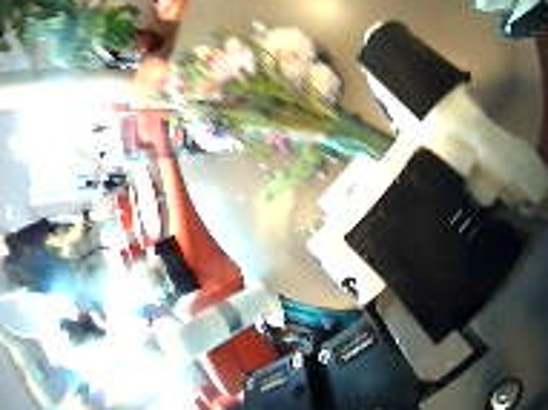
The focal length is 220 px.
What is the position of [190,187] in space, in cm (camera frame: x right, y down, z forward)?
(-27.2, -5.0, 67.9)

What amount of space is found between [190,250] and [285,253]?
0.907m

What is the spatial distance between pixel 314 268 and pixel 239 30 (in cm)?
50.6

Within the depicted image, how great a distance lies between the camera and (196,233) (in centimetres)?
119.7

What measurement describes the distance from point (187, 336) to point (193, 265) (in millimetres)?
806

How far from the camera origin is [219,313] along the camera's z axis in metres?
0.533

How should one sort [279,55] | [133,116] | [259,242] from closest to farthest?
[279,55], [133,116], [259,242]

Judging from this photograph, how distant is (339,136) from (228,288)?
1.598 metres

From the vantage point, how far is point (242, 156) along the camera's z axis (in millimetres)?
457

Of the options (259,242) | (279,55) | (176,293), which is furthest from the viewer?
(176,293)

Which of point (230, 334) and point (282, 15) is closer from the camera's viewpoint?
point (282, 15)

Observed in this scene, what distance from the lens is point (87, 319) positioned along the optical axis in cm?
23.9

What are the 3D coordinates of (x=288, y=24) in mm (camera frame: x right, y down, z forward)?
(34, -303, 288)

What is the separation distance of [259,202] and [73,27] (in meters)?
1.051

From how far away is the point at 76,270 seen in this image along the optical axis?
239 millimetres

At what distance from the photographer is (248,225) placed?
0.506 meters

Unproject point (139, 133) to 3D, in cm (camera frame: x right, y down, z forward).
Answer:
(-27.0, -13.5, 36.5)

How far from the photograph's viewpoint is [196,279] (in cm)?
123.0

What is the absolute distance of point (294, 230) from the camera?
1.353 feet

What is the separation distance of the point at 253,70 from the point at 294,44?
0.068 m

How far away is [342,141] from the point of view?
0.834 feet

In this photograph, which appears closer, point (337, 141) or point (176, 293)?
point (337, 141)
